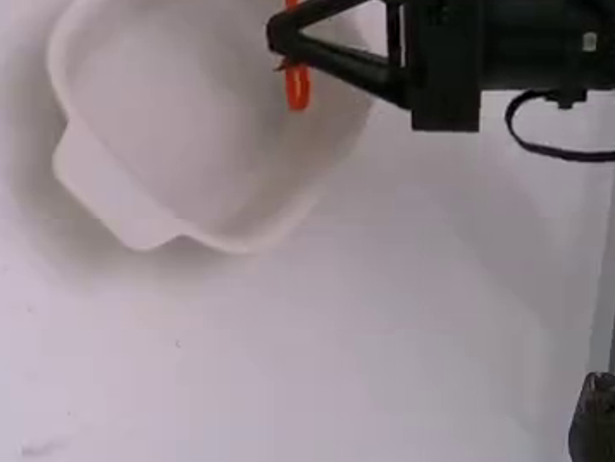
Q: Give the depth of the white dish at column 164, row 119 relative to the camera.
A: Measured from the camera, the white dish at column 164, row 119 is 34.0 cm away.
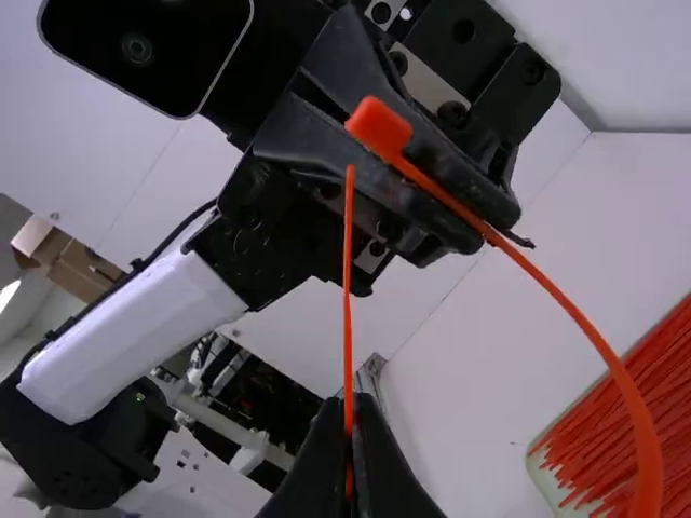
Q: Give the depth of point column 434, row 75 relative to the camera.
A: Measured from the camera, point column 434, row 75 is 11.9 cm away.
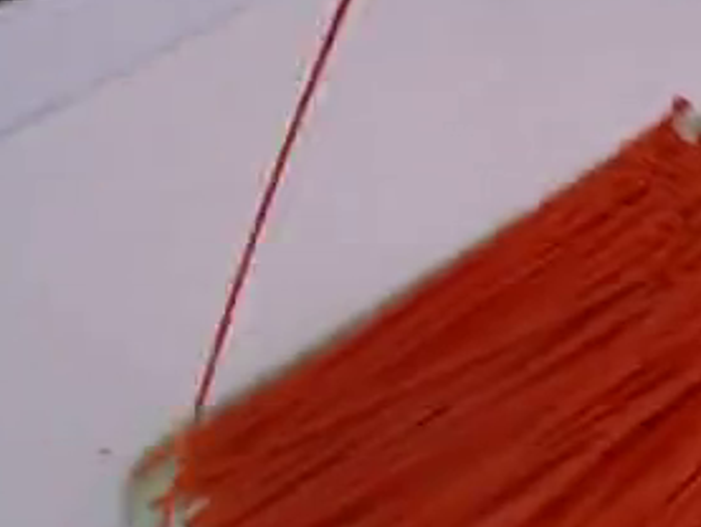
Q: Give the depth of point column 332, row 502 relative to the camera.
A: Measured from the camera, point column 332, row 502 is 44.2 cm away.
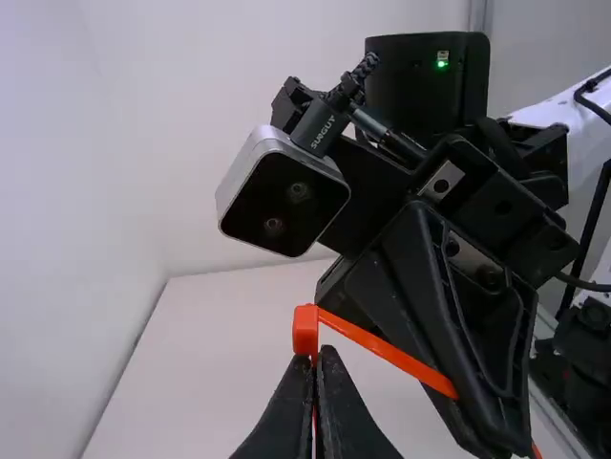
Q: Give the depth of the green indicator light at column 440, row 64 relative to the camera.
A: Measured from the camera, the green indicator light at column 440, row 64 is 20.2 cm away.
